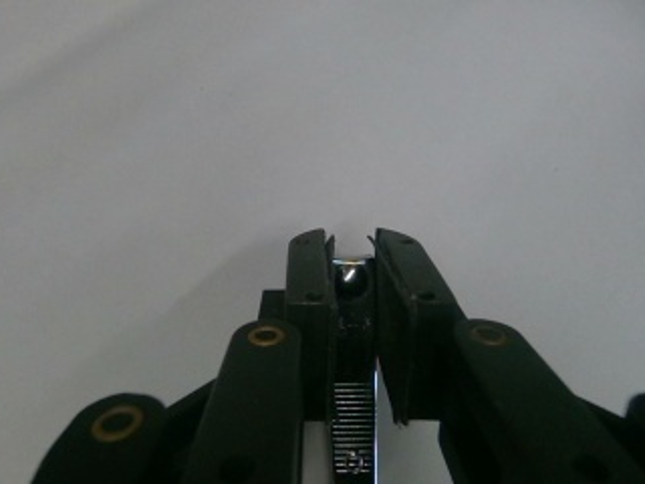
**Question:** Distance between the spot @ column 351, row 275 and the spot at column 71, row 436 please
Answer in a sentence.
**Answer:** A string stretched from the spot @ column 351, row 275 to the spot at column 71, row 436 would measure 5.8cm.

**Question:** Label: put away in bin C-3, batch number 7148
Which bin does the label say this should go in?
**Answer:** Bin C-3

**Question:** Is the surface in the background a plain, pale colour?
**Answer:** Yes, it's plain and pale.

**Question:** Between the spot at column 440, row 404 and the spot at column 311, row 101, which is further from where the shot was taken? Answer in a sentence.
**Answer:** Between the spot at column 311, row 101 and the spot at column 440, row 404, the greater distance from the camera belongs to the spot at column 311, row 101.

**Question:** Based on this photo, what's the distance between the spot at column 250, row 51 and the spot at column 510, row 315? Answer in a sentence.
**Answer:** The spot at column 250, row 51 and the spot at column 510, row 315 are 11.5cm apart.

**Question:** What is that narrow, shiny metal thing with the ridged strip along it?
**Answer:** It looks like a pair of nail clippers.

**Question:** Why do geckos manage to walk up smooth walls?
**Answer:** Their toe pads are covered in tiny hairs that cling to surfaces.

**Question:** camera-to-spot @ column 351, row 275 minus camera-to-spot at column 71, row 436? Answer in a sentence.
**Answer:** The range offset of the spot @ column 351, row 275 beyond the spot at column 71, row 436 is 4.1cm.

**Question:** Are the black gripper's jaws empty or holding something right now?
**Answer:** Holding something

